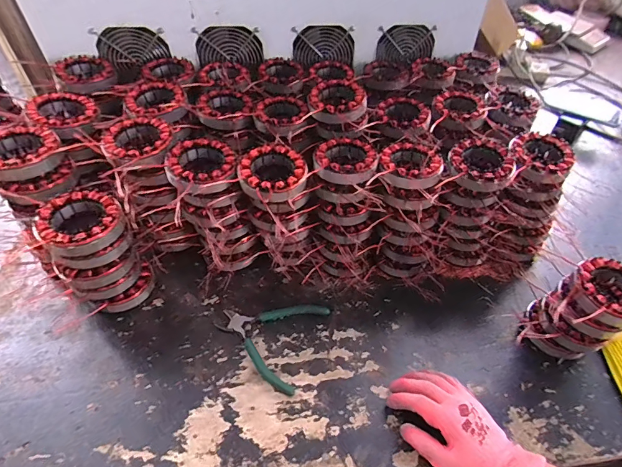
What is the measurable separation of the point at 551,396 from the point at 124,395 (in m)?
0.528

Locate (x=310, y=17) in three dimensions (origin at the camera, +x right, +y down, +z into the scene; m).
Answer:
(0.000, -0.377, 0.670)

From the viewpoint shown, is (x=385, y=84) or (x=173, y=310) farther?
(x=385, y=84)

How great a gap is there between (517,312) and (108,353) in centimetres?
56.1

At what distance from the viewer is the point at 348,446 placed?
43.3cm

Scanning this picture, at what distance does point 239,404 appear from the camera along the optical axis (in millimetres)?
470

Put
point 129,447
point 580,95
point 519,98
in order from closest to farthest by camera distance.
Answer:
point 129,447, point 519,98, point 580,95

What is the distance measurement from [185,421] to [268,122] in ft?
1.325

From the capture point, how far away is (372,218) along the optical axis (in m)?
0.558

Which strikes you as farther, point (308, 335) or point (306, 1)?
point (306, 1)

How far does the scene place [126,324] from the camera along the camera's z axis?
0.546 meters

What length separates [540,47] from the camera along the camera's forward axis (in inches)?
45.51

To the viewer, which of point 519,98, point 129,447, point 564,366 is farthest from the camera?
point 519,98

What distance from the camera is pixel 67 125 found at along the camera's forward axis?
1.798ft

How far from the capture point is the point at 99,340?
0.529 m

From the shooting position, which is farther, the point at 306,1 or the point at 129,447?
the point at 306,1

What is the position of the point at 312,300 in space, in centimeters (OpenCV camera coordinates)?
(0.4, 10.0, 57.3)

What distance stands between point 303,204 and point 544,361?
393 millimetres

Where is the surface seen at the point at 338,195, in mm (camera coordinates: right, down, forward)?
(39, -51, 515)

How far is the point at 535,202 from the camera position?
1.695 ft

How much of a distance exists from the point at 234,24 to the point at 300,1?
119 mm

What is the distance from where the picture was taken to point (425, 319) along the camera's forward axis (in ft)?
1.785

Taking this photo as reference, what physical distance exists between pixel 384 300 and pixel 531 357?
8.45 inches
